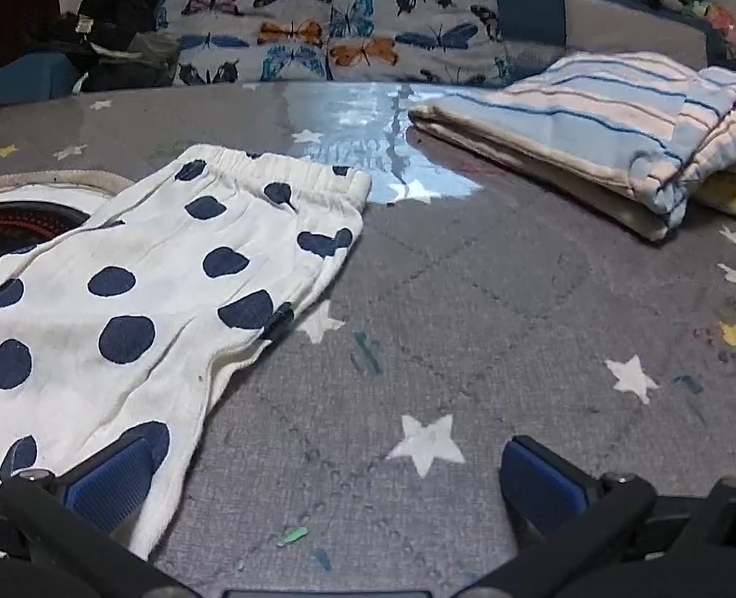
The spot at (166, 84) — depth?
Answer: 1428 mm
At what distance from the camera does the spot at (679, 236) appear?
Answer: 277 mm
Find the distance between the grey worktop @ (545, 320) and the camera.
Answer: 213 mm
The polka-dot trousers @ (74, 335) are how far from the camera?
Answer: 185 mm
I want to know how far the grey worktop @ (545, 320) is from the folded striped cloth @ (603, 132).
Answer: 143 mm
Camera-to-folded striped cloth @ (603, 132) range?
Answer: 283 mm
